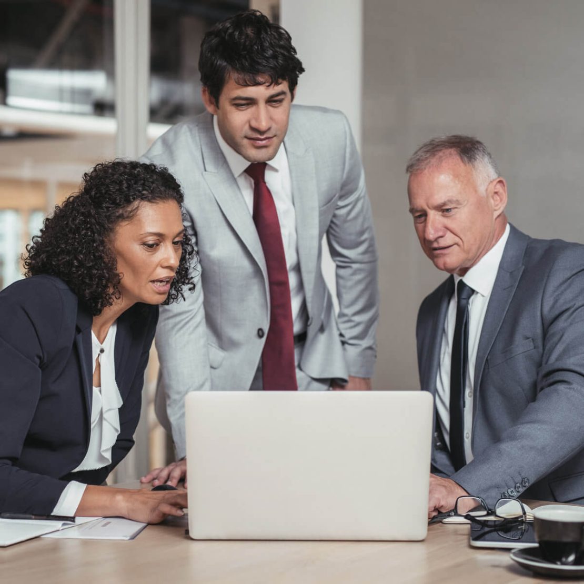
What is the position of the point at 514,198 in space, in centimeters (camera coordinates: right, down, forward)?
(86, -36, 333)

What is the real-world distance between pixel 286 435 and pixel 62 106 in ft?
14.6

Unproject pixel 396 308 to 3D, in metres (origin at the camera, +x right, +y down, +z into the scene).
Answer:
(0.44, 0.07, 3.62)

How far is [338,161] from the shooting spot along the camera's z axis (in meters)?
2.65

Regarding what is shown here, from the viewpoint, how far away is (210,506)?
152 centimetres

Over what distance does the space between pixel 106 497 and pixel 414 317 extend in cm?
209

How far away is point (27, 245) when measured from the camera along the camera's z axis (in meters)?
2.21

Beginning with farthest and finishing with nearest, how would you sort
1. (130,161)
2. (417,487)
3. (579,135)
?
(579,135), (130,161), (417,487)

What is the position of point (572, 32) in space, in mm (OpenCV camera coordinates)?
(1056, -975, 3238)

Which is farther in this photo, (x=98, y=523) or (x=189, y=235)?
(x=189, y=235)

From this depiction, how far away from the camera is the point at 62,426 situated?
6.41ft

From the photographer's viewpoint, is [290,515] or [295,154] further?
[295,154]

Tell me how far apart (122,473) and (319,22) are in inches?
97.9

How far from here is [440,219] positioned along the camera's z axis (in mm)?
2293

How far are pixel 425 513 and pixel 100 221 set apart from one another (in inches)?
40.7

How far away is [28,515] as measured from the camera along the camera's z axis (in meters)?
1.68

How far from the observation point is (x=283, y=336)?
2.57 metres

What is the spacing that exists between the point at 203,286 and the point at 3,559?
1.23m

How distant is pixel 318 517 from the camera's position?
1502 millimetres

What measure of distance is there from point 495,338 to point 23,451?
3.87 ft

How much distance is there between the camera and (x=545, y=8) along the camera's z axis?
3.30m

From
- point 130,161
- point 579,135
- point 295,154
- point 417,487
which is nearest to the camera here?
point 417,487

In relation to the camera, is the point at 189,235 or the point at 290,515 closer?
the point at 290,515
